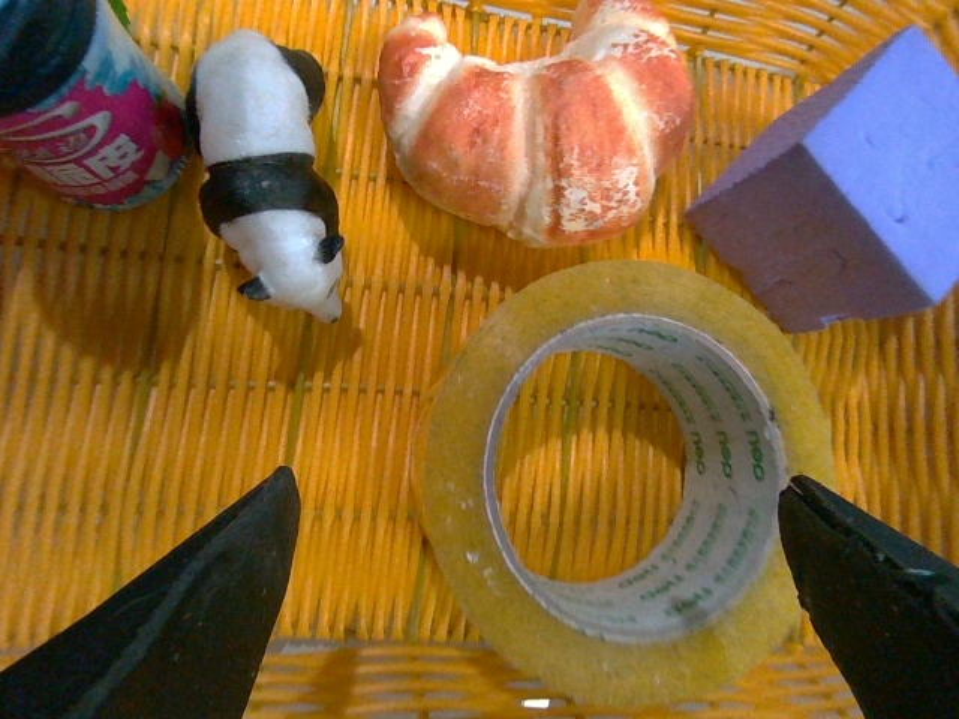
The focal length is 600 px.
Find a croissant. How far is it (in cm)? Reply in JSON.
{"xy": [547, 150], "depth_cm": 15.9}
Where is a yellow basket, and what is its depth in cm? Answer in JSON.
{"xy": [158, 390], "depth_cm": 17.7}
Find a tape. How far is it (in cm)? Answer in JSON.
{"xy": [661, 632], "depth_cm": 14.6}
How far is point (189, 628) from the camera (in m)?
0.069
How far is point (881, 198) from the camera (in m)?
0.158
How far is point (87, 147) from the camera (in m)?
0.143
